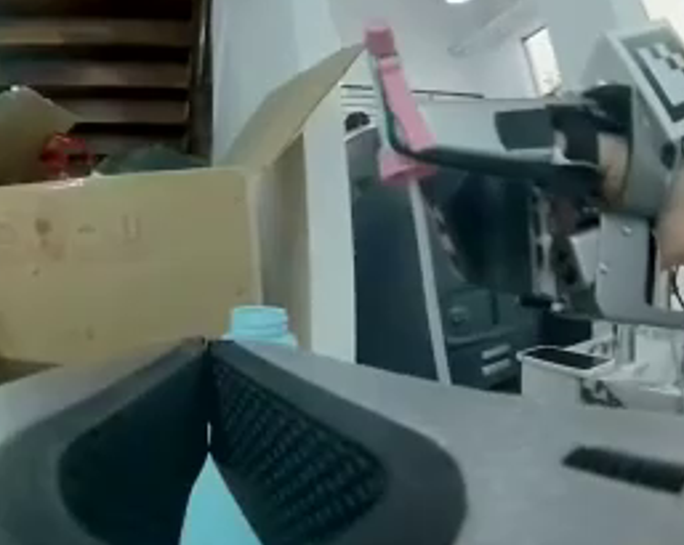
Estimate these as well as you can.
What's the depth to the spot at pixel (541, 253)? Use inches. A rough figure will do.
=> around 10 in
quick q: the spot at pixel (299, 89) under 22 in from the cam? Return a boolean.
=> false
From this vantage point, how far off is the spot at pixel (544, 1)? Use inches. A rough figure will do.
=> around 43 in
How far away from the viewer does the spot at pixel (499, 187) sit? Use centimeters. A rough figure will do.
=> around 26 cm
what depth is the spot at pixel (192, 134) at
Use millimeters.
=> around 2247 mm
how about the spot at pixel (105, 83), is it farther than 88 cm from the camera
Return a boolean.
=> true
